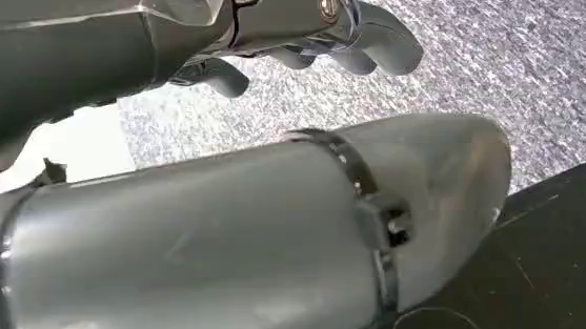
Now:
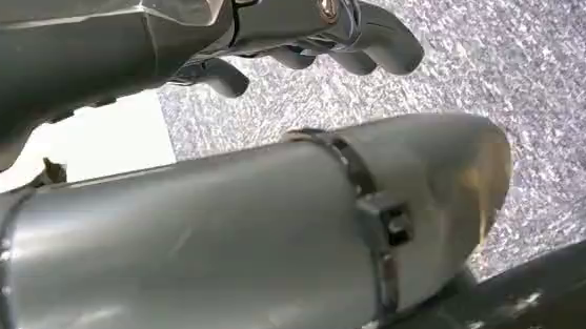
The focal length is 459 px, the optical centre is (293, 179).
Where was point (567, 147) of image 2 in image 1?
[523, 161]
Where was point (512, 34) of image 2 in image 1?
[459, 63]
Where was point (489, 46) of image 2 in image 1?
[440, 76]
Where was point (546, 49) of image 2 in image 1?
[490, 74]
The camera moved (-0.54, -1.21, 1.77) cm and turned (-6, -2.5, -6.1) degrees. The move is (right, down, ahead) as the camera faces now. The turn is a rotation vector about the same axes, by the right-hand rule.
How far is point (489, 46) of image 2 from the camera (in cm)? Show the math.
Match in image 1: (440, 76)
Lens distortion: small
Without the rotation = (440, 76) rotated by (6, 2.5, 6.1) degrees = (480, 40)
Disparity in x = 480 - 489 = -9 px, too small to triangulate
Depth by eye ≈ 59.0 cm
